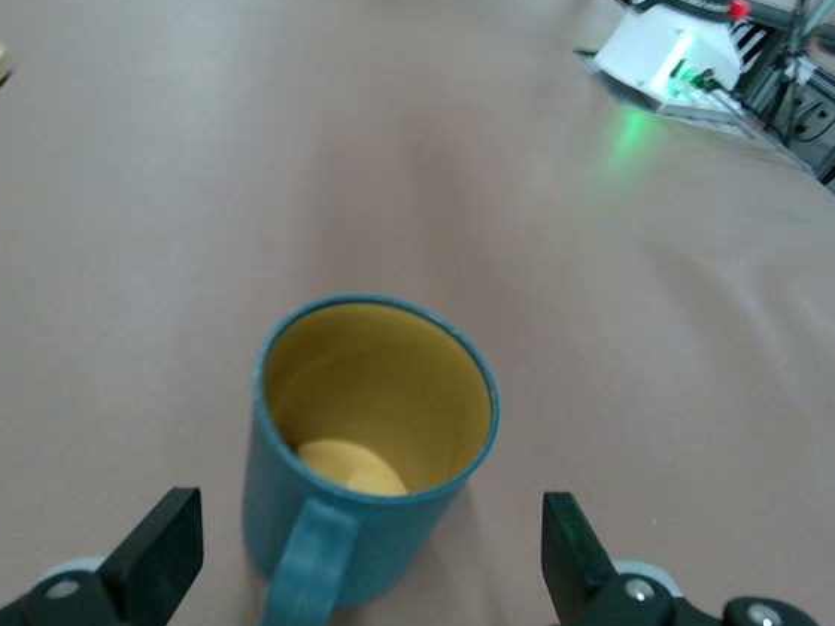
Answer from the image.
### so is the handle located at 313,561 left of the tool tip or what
Yep

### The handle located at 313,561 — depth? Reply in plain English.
That's 6.2 inches.

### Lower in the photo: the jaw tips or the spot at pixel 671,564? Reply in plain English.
In the photo, the spot at pixel 671,564 appears lower than the jaw tips.

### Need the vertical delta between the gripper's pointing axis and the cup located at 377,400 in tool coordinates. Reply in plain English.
0.2 inches up in the wrist view.

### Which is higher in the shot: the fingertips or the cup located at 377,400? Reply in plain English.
The cup located at 377,400 is higher in the shot.

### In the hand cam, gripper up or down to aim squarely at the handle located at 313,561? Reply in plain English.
Move the hand down.

